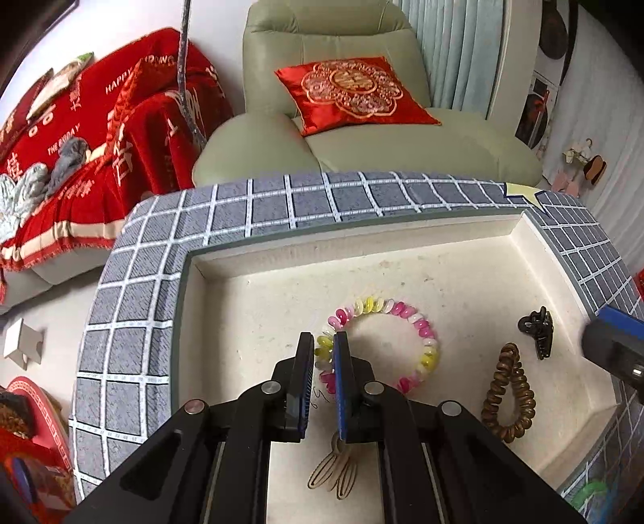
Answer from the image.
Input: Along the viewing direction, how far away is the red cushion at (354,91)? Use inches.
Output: about 22.1 in
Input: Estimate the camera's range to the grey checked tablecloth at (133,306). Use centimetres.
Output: about 15.3 cm
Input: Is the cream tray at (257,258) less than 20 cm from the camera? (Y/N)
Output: Y
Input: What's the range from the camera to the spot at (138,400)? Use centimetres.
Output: about 11.3 cm
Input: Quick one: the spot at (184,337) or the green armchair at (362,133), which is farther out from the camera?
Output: the green armchair at (362,133)
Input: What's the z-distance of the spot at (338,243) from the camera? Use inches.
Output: about 6.5 in
